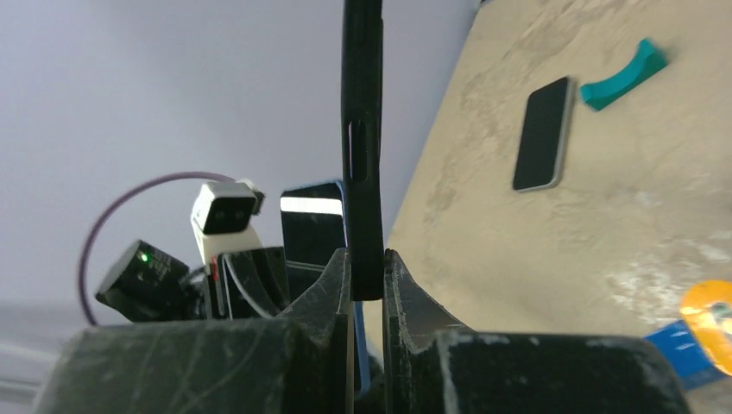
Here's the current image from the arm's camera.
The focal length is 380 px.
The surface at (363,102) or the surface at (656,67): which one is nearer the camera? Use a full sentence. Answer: Looking at the surface at (363,102) and the surface at (656,67), what sits nearer the lens is the surface at (363,102).
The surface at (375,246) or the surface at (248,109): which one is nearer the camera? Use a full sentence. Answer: Looking at the surface at (375,246) and the surface at (248,109), what sits nearer the lens is the surface at (375,246).
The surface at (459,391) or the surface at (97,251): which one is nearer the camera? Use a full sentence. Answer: Looking at the surface at (459,391) and the surface at (97,251), what sits nearer the lens is the surface at (459,391).
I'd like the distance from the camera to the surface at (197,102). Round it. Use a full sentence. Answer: By my estimate, the surface at (197,102) is 71cm from the camera.
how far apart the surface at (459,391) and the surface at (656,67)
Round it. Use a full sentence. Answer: The surface at (459,391) and the surface at (656,67) sit about 45cm from each other.
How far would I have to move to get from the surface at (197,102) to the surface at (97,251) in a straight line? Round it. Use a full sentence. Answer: The real-world distance between the surface at (197,102) and the surface at (97,251) is approximately 35cm.
